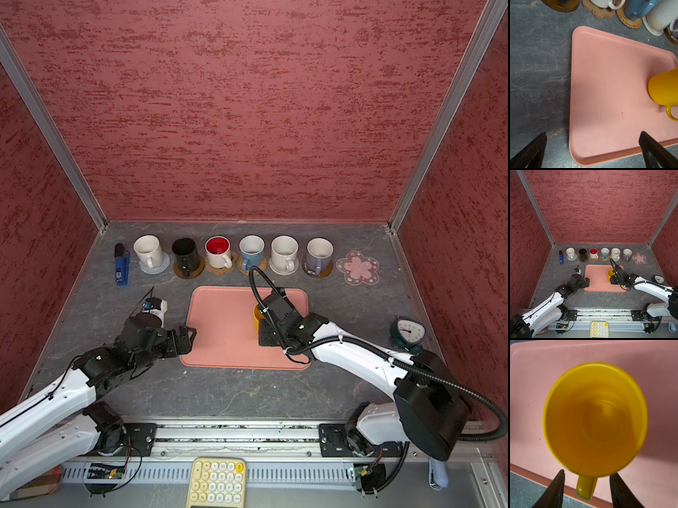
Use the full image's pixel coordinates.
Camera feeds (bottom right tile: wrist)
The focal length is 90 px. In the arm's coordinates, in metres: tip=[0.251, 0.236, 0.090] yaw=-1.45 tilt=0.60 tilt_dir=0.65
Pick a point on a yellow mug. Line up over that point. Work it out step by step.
Yellow mug: at (595, 418)
Going straight down, the gripper lands at: (585, 475)
Error right in the image ~ -0.004 m
Error up in the image ~ 0.058 m
Image right, in the arm's axes = (cos(yaw), sin(yaw)) = (cos(-1.45), sin(-1.45)) = (0.121, -0.993)
Image up, in the arm's axes = (-sin(yaw), cos(yaw)) = (0.993, 0.121)
Move = error right * image right + error up * image up = -0.004 * (0.121, -0.993) + 0.058 * (0.993, 0.121) = (0.057, 0.011) m
New position = tip + move = (0.251, 0.236) + (0.057, 0.011) = (0.308, 0.247) m
Distance to move = sqrt(0.057**2 + 0.011**2) = 0.058 m
Lined up before moving (within 0.02 m)? 0.058 >= 0.02, so no
